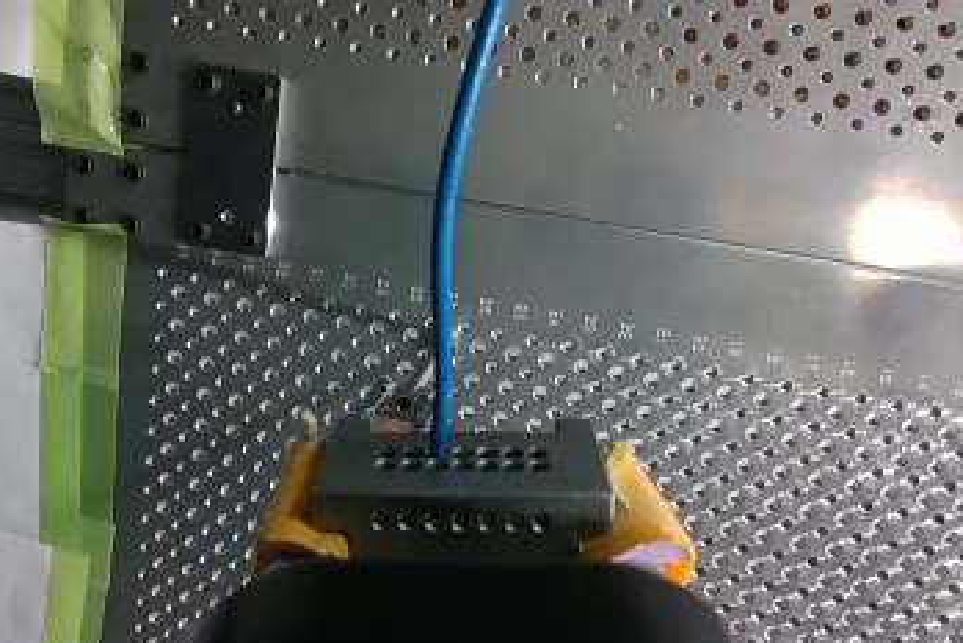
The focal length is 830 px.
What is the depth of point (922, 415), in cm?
45.3
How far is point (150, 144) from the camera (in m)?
0.47
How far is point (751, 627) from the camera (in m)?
0.50
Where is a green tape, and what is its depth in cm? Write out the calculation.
Position in the image: (75, 131)
Opposite edges: (34, 77), (120, 77)
Span in pixels = 120 − 34 = 86 px
Actual span ≈ 4.8 cm
Depth = focal length × actual span ÷ span in pixels = 830 × 4.8 ÷ 86 = 46.3 cm
